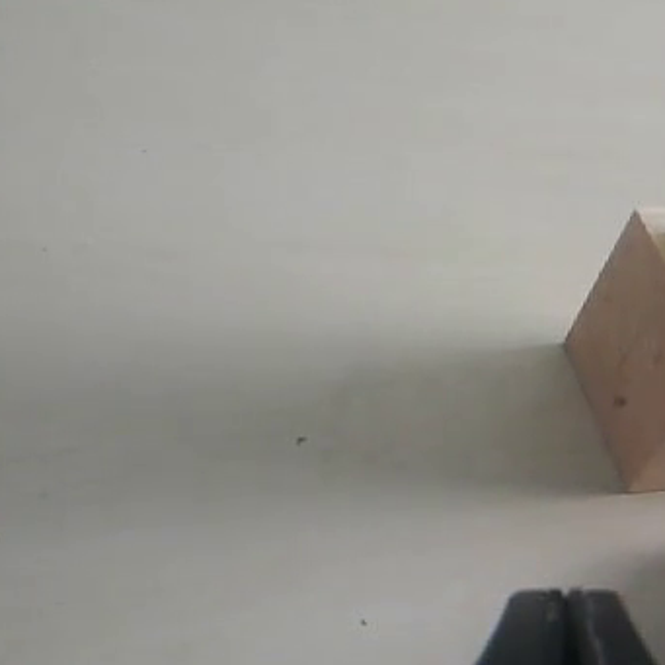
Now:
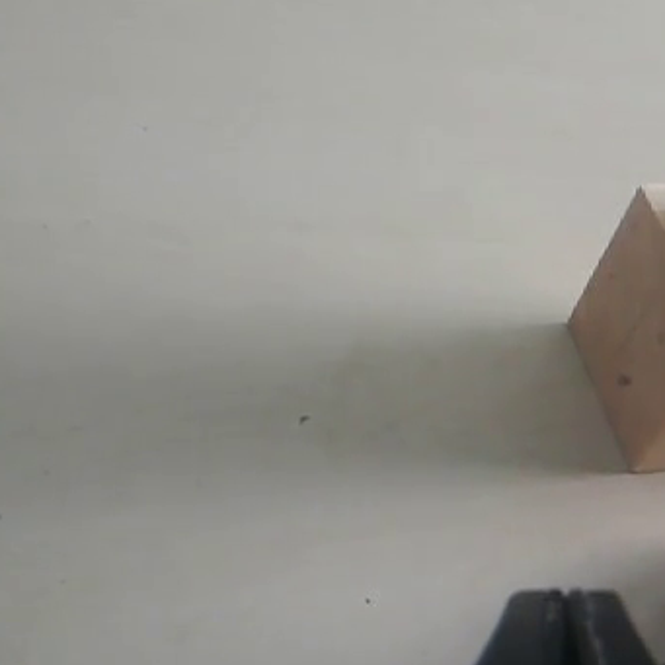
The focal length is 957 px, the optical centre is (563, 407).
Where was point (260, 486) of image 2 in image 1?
[257, 507]
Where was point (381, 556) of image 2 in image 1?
[377, 577]
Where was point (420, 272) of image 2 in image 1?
[417, 293]
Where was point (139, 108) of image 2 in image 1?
[139, 132]
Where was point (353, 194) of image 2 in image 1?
[351, 216]
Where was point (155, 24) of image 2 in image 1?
[155, 49]
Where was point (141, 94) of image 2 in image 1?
[141, 118]
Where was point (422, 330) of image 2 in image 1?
[419, 351]
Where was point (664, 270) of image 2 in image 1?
[659, 292]
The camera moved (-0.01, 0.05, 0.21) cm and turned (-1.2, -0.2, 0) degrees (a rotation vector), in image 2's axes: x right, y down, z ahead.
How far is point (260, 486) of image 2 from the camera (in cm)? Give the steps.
Same point in image 1: (257, 507)
Lens distortion: small
With the camera's turn undone = (257, 507) rotated by (1.2, 0.2, 0) degrees = (261, 487)
Disparity in x = 261 - 260 = 1 px, too small to triangulate
Depth by eye ≈ 31.3 cm
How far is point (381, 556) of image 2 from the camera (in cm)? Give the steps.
Same point in image 1: (377, 577)
Lens distortion: small
With the camera's turn undone = (377, 577) rotated by (1.2, 0.2, 0) degrees = (381, 556)
Disparity in x = 381 - 381 = 0 px, too small to triangulate
Depth by eye ≈ 31.4 cm
